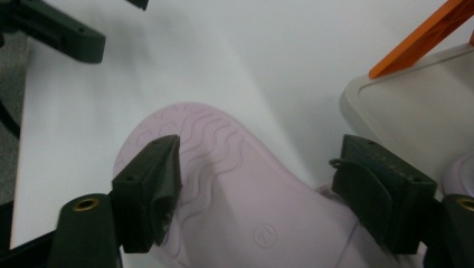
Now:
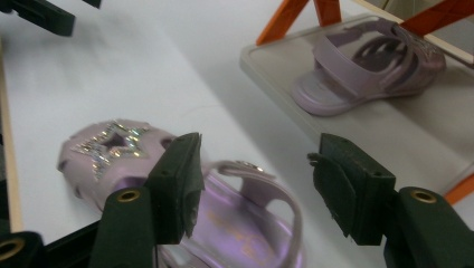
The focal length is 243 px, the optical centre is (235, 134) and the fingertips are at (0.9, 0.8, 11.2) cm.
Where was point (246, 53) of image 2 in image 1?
[355, 91]
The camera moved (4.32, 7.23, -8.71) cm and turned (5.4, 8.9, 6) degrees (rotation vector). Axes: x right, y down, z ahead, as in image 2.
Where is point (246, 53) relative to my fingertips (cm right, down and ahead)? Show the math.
Same point in image 1: (355, 91)
Lens distortion: small
Without the rotation = (355, 91) rotated by (-5.4, -8.9, -6) degrees = (306, 107)
Shift in x = 306 - 246 = 60 px
Pixels from centre = 306 - 235 = 71 px
Depth = (focal length × move right - pixels from centre × move ahead) / shift = (243 × 4.32 - 71 × (-8.71)) / 60 = (1049.76 - (-618.41)) / 60 = 1668.17 / 60 = 27.8 cm
Right of the camera = (x - centre x) × depth / focal length = (246 - 235) × 27.8 / 243 = 1.3 cm
Down from the camera = (y - centre y) × depth / focal length = (53 - 134) × 27.8 / 243 = -9.3 cm
From the fingertips = (right, down, depth) - fingertips = (1.3, -9.3, 27.8) - (0.9, 0.8, 11.2) = (0.4, -10.1, 16.6) cm
Would the fingertips close on that exact spot? no
